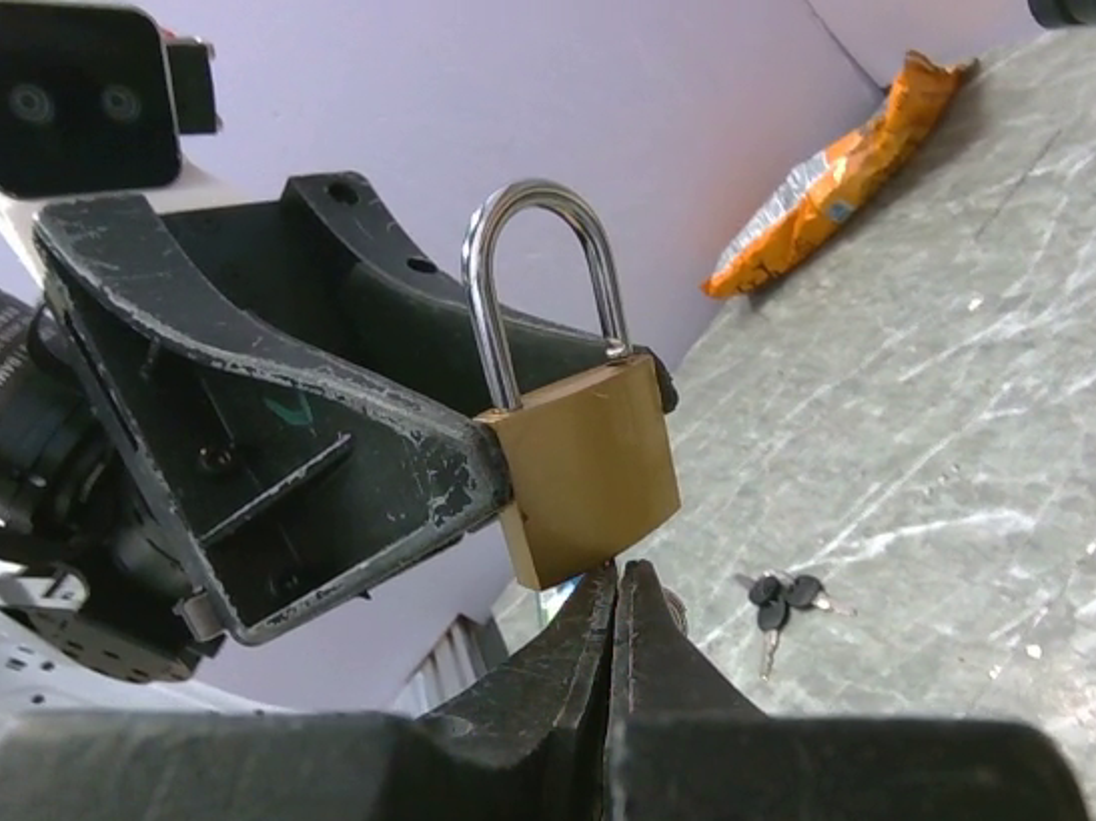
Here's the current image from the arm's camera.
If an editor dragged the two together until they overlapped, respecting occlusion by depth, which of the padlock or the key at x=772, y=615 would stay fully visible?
The padlock.
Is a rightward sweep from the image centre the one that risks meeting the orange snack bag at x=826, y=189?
Yes.
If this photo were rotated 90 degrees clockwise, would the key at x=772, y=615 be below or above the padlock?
Below.
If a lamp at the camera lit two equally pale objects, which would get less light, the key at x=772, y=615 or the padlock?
The key.
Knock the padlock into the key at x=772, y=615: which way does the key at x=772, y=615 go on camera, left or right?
Right.
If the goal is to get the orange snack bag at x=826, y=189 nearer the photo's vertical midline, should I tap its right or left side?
Right.
